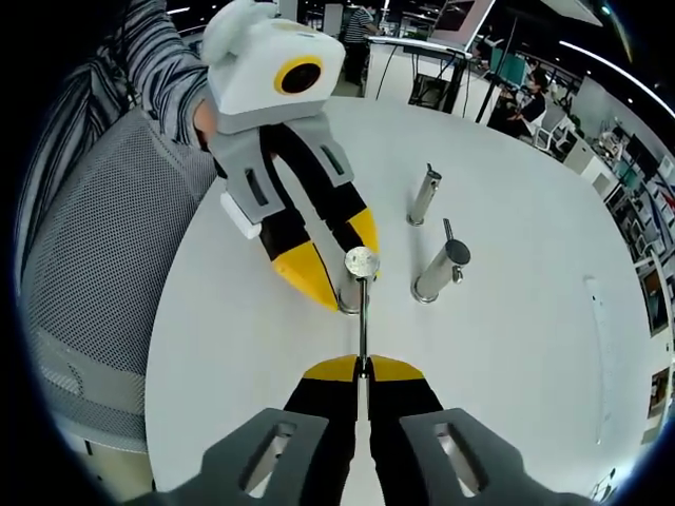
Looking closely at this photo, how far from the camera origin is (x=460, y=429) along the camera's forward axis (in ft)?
0.14

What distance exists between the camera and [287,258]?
0.12 m

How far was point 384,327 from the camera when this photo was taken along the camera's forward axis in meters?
0.17

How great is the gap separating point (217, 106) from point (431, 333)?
0.708 ft

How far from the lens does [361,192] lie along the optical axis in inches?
9.63

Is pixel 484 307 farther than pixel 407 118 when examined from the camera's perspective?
No

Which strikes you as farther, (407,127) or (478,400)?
(407,127)

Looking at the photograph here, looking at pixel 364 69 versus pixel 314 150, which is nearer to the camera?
pixel 314 150

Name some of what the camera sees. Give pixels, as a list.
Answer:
- cotter pin [362,322]

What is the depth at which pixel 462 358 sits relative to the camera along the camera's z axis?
15.8cm

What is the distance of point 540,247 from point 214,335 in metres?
0.40

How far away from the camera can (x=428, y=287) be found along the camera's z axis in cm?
16.8

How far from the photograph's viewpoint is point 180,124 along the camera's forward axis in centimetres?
11.6

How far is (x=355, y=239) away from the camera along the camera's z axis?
0.14m

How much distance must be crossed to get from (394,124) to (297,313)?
361mm

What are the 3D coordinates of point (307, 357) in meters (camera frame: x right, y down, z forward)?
(-0.032, 0.074, 0.153)

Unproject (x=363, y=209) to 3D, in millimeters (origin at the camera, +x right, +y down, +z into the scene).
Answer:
(8, -33, 151)

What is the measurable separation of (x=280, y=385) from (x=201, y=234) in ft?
0.56
